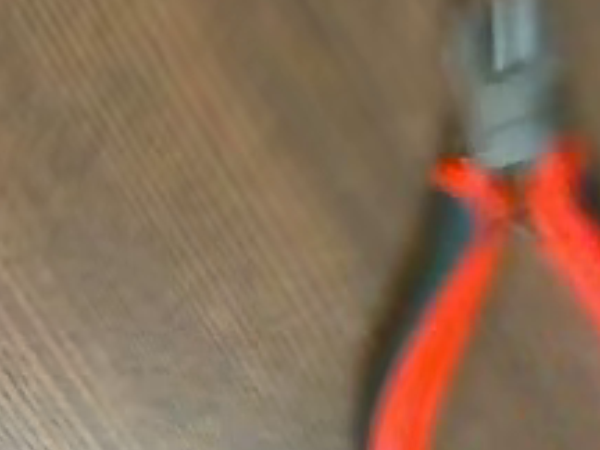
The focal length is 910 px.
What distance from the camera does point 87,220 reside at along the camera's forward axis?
0.520ft

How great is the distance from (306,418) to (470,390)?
34 millimetres

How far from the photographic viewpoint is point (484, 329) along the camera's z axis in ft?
0.598

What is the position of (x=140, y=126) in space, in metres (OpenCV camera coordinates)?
(-0.028, -0.017, 0.157)

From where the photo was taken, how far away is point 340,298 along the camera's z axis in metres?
0.173

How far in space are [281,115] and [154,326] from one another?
45mm

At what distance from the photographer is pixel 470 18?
0.545 ft

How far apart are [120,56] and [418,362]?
0.253 ft

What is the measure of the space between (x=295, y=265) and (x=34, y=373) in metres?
0.053

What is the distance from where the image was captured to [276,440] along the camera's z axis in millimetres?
178

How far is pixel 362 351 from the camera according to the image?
17.7cm

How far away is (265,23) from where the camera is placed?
0.518ft

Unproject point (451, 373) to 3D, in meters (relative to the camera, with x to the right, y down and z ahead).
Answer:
(0.029, 0.030, 0.182)

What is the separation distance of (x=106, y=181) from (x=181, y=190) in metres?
0.013

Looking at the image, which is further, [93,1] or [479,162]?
[479,162]

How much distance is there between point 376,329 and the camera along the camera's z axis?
17.7 cm

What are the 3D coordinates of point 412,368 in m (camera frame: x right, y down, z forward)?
(0.020, 0.027, 0.170)

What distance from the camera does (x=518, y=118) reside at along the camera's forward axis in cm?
17.2

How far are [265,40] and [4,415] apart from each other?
0.084 metres
